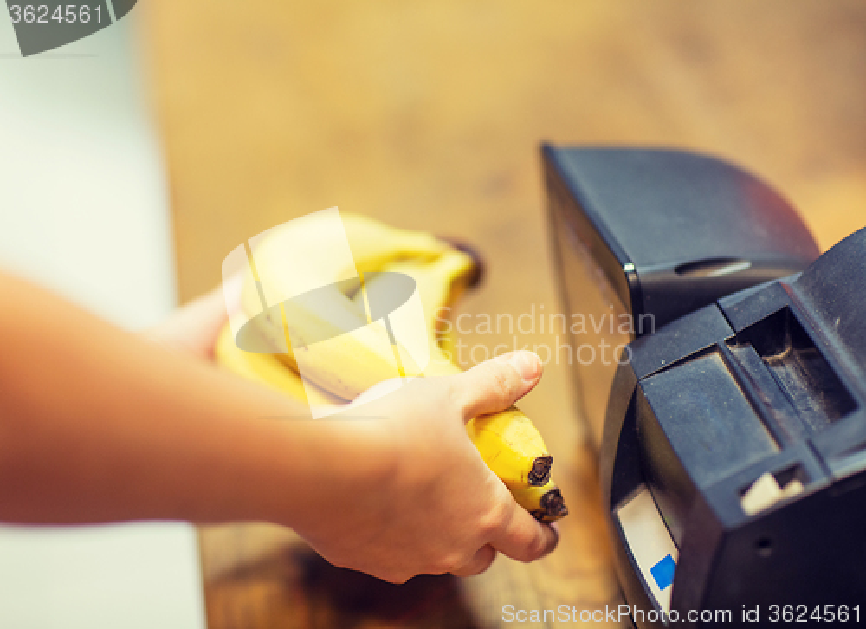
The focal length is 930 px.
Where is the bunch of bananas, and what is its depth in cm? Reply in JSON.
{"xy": [371, 342], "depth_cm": 41.2}
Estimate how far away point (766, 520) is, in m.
0.32
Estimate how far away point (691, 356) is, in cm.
37.7
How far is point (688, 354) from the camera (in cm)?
37.7
